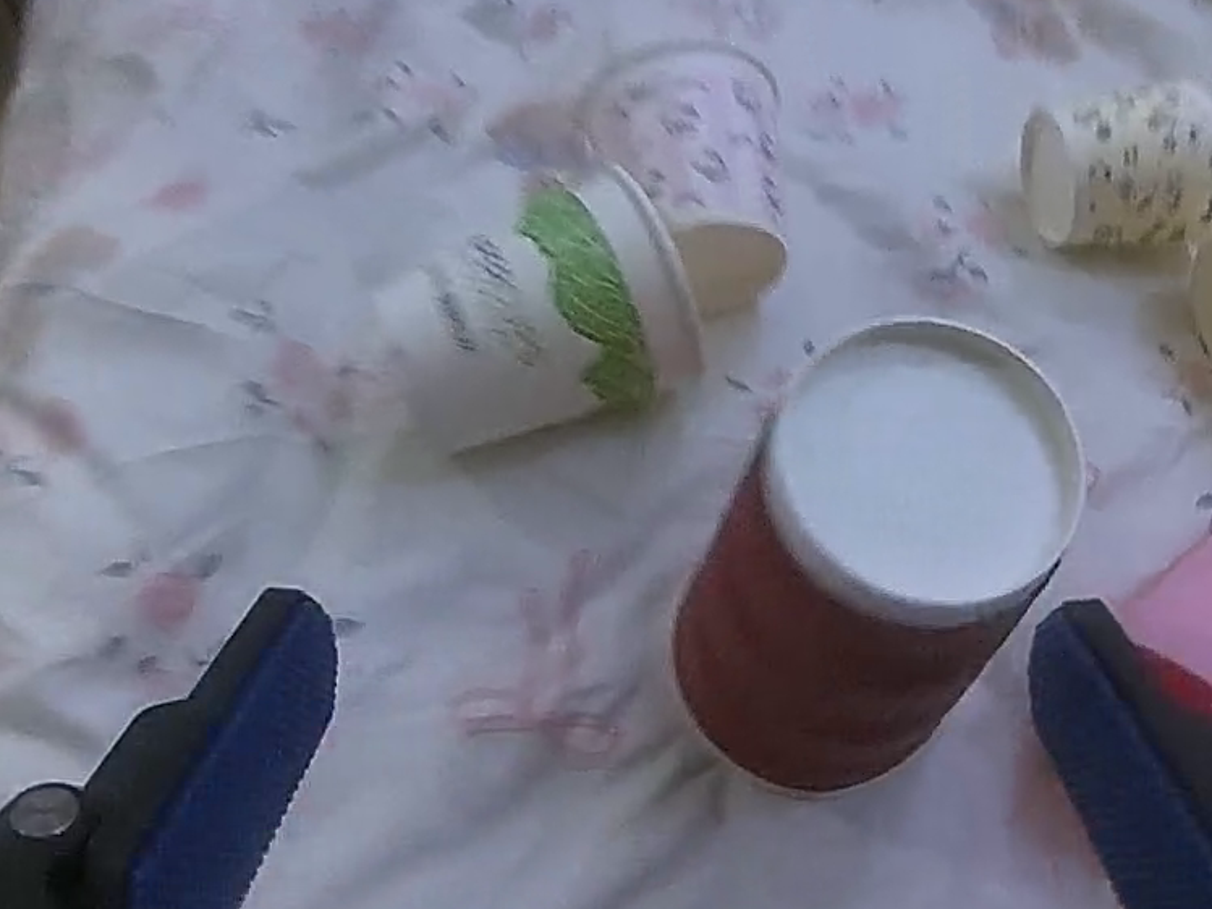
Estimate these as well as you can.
(1) What is the distance between the camera and the dark red ribbed paper cup at pixel x=902, y=511 (centimetres)? Leave out the unit.
Solution: 16.7
(2) Estimate the real-world distance between the pink-patterned cup at pixel x=686, y=117 and the green-print cup at pixel x=570, y=314. Use centimetres. Leave out the unit.
Solution: 8.3
(3) Not the length, the width: how wide is the green-print cup at pixel x=570, y=314 (centimetres)? Leave out the unit.
Solution: 5.8
(4) Compare the depth of the green-print cup at pixel x=570, y=314 and the pink-patterned cup at pixel x=686, y=117; which is closer to the camera?
Solution: green-print cup
(5) Work out how long the green-print cup at pixel x=570, y=314 is. Use centimetres. Leave out the unit.
Solution: 8.3
